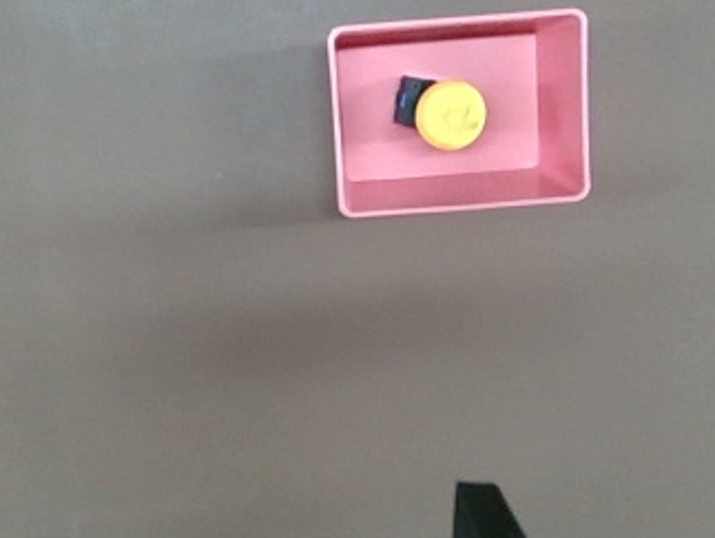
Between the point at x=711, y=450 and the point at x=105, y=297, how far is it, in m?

approx. 0.430 m

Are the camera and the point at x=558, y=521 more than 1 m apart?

no

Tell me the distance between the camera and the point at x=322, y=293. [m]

approx. 0.578 m

